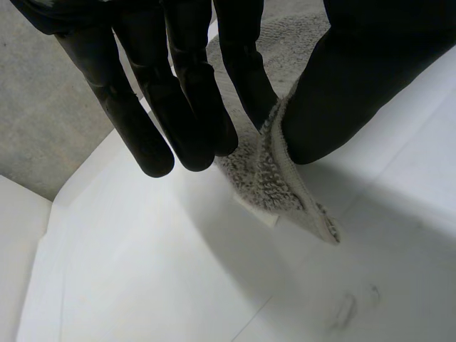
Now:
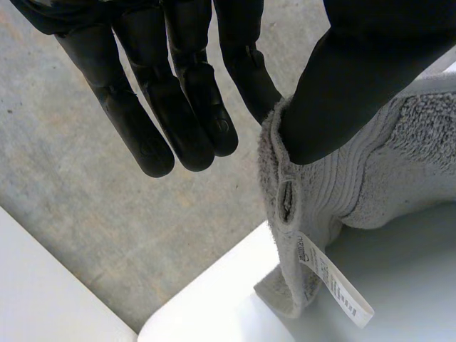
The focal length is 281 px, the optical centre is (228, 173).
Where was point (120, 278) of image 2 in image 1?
[16, 150]
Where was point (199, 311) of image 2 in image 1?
[105, 160]
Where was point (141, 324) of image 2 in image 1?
[55, 193]
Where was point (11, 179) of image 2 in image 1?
out of view
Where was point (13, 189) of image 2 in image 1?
out of view
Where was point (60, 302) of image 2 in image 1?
out of view
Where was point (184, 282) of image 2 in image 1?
[92, 146]
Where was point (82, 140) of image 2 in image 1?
out of view
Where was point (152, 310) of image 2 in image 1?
[64, 179]
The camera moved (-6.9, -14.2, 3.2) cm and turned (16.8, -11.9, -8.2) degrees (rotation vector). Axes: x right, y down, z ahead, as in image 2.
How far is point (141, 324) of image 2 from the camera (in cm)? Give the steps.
In image 1: (55, 193)
Lens distortion: small
Without the rotation = (55, 193) rotated by (-16.8, 11.9, 8.2) degrees = (114, 253)
Parallax in y = 253 − 324 = -71 px
Pixels from centre = 253 − 173 = 80 px
Depth = (focal length × move down − pixels from centre × move ahead) ÷ parallax = (281 × (-14.2) − 80 × 3.2) ÷ (-71) = (-3990.2 − 256) ÷ (-71) = -4246.2 ÷ (-71) = 59.8 cm
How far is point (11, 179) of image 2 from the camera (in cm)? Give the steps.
In image 1: out of view, so can't triangulate
Depth ≈ 50.2 cm
